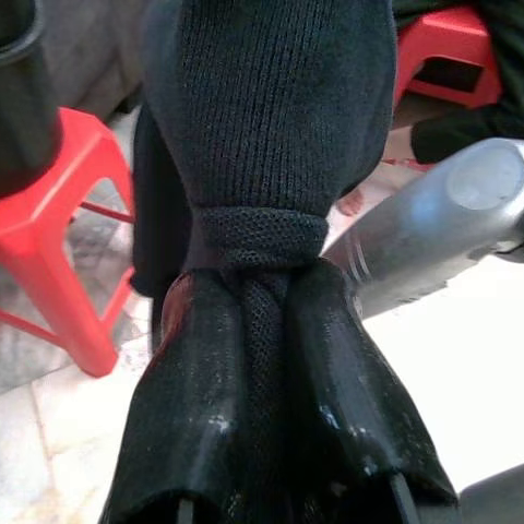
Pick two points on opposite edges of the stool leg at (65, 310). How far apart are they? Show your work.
Physical size ~ 7.7 cm
Opposite edges: (48, 323), (86, 296)
Size in the image = sqrt((86 - 48)**2 + (323 - 296)**2) = 47 px
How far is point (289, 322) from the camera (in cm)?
7.3
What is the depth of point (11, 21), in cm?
48.0
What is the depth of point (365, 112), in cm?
9.0
